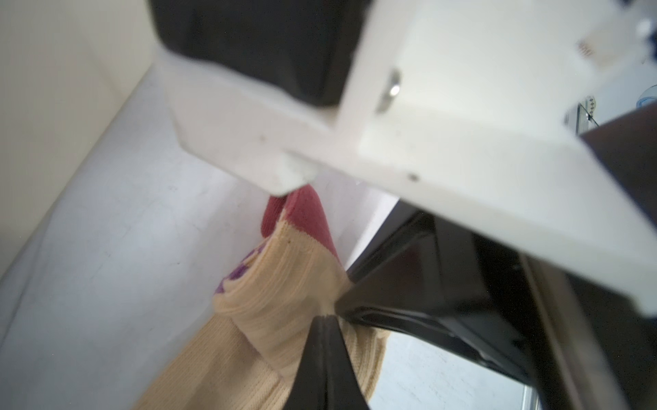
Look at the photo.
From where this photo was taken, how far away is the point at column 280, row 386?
From the lens, the point at column 280, row 386 is about 0.12 m away.

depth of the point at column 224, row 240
The range from the camera to the point at column 224, row 240 is 0.13 m.

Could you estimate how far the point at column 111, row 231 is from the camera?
The picture puts the point at column 111, row 231 at a depth of 0.11 m.

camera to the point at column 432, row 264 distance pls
The camera sees the point at column 432, row 264 at a depth of 0.06 m.

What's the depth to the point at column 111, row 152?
The point at column 111, row 152 is at a depth of 0.12 m.

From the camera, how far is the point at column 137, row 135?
From the lens, the point at column 137, row 135 is about 0.12 m away.

